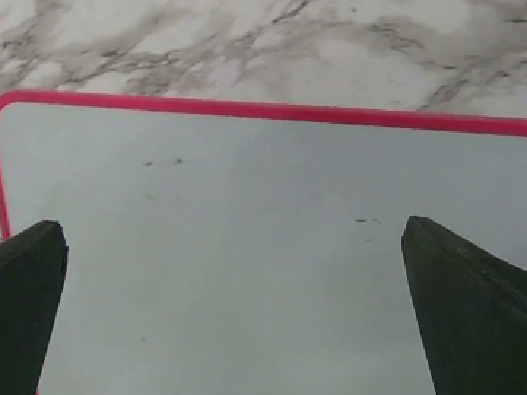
Prompt: If the end effector travels 4cm straight along where it's pointed, does it stop short of the whiteboard @ (x=238, y=362)?
[A] No [B] Yes
Response: [A] No

